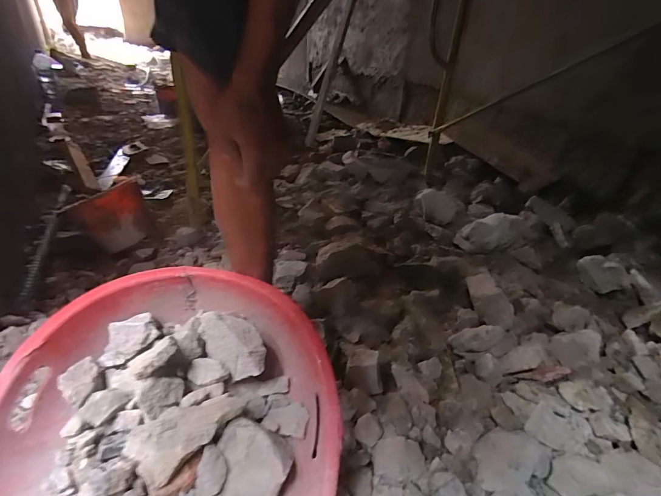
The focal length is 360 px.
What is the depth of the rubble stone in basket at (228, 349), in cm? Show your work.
Endpoints: (233, 315), (233, 382)
Real size ≈ 10.2 cm
Size in pixels = 382 - 315 = 67 px
Depth = focal length × real size / size in pixels = 360 × 10.2 / 67 = 54.8 cm
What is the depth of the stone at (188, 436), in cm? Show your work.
Endpoints: (147, 488), (242, 399)
Real size ≈ 16.4 cm
Size in pixels = √((242 - 147)² + (488 - 399)²) = 130 px
Depth = focal length × real size / size in pixels = 360 × 16.4 / 130 = 45.4 cm
